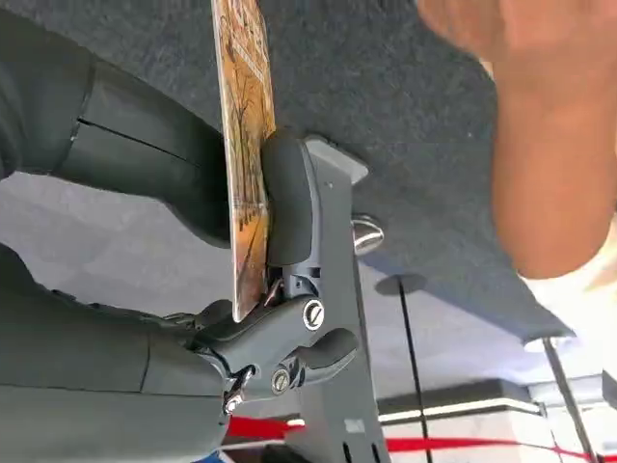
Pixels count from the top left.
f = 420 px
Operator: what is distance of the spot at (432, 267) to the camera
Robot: Its depth is about 7.7 ft.
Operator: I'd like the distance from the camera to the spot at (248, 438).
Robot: The depth is 3.4 ft.
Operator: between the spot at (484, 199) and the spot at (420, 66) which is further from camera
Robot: The spot at (484, 199) sits farther back.
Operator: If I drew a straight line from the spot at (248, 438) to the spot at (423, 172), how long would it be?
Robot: roughly 3.6 ft
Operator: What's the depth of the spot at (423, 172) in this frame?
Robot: Maybe 5.3 ft.
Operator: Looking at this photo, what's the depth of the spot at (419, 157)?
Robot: Close to 5.1 ft.
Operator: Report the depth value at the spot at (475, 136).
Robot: Around 4.8 ft.
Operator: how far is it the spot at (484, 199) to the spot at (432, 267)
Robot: Approximately 2.1 ft.
